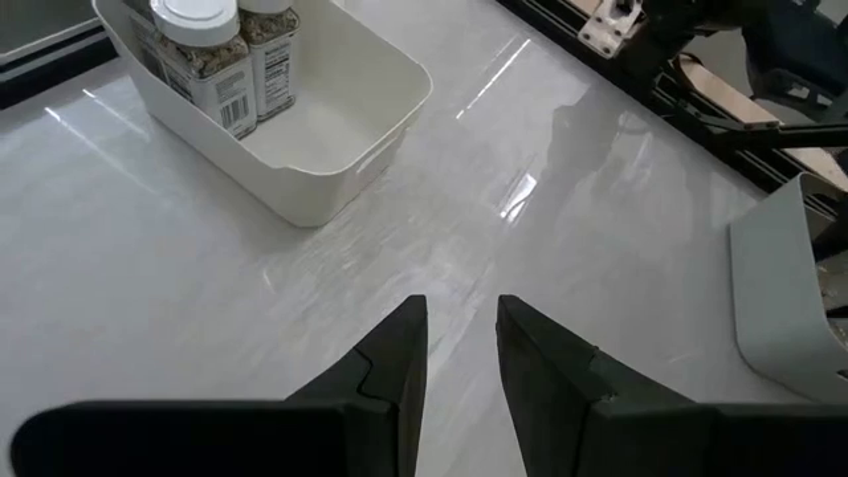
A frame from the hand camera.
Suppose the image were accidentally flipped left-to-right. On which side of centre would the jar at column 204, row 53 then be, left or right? right
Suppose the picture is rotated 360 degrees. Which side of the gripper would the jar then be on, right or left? left
